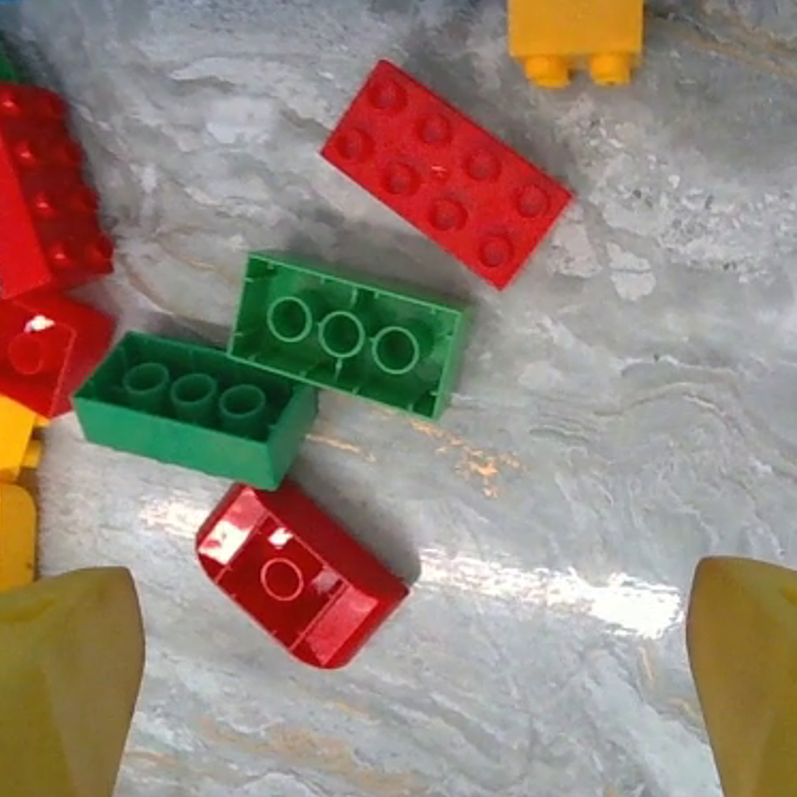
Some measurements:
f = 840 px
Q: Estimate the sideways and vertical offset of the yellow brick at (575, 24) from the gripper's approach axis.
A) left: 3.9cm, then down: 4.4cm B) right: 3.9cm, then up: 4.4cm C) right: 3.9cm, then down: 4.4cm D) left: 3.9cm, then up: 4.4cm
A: B
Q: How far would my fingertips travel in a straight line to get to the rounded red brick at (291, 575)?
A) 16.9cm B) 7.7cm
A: A
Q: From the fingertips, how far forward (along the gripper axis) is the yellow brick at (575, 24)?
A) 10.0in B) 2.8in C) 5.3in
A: C
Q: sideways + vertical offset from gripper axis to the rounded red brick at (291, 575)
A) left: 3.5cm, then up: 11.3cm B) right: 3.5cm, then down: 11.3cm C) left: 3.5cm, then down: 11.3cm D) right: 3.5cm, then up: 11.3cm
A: C
